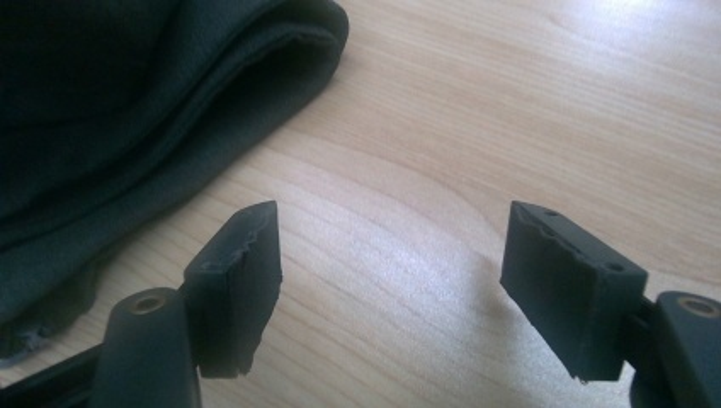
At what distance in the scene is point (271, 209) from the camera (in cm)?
9.2

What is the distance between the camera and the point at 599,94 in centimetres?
14.4

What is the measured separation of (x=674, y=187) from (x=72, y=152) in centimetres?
21.6

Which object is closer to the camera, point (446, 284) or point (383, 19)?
point (446, 284)

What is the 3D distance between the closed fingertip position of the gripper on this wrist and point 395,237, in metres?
0.02

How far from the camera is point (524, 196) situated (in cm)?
12.9

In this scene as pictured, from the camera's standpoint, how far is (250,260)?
2.96 inches

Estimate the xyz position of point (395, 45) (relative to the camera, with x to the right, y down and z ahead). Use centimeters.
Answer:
(1.6, -7.2, 16.7)

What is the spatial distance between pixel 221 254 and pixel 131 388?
0.03 meters

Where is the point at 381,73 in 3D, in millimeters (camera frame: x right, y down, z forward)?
(9, -56, 160)

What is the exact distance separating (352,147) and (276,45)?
0.05 metres

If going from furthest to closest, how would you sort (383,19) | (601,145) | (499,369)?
1. (383,19)
2. (601,145)
3. (499,369)

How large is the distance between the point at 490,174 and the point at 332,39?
84mm

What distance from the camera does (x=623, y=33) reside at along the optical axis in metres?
0.16

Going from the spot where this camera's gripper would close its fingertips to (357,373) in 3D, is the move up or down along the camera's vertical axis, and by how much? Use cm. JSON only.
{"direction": "down", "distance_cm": 4.4}

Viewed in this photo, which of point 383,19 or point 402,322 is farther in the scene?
point 383,19

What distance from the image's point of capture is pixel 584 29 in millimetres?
160

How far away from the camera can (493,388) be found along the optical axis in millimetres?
105

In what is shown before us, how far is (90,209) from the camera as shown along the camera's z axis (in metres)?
0.14

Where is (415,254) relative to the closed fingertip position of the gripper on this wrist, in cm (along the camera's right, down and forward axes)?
(1.0, 1.0, 1.1)

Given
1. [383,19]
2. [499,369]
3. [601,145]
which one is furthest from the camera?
[383,19]

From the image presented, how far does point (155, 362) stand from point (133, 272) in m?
0.10

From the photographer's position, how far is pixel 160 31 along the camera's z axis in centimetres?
14.2

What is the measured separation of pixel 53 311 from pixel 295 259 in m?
0.08

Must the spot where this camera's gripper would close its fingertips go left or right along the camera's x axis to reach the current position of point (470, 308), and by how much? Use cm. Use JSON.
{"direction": "right", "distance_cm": 2.5}

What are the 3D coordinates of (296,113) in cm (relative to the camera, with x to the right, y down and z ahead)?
(-2.6, -3.8, 15.5)
